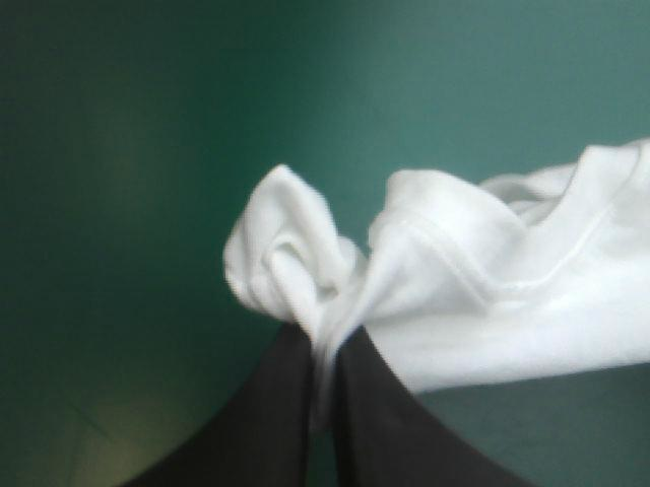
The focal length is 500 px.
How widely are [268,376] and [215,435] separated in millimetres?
19

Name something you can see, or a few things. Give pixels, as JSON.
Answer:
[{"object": "bunched cloth", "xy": [456, 284]}]

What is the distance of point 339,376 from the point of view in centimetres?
9.4

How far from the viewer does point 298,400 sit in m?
0.082

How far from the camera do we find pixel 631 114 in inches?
14.29

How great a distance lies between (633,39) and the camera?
1.255ft

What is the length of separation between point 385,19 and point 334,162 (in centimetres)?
12.9

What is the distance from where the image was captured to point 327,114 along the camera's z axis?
1.231ft

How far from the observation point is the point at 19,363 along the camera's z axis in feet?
1.087

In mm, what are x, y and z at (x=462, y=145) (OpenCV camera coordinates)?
(102, -53, 362)

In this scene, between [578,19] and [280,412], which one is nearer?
[280,412]

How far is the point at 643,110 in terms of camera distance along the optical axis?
14.34 inches

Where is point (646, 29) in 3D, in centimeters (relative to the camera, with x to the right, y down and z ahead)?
(24.7, -14.4, 38.5)

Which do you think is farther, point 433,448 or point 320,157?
point 320,157

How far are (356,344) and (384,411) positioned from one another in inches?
0.91

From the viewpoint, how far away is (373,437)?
70mm
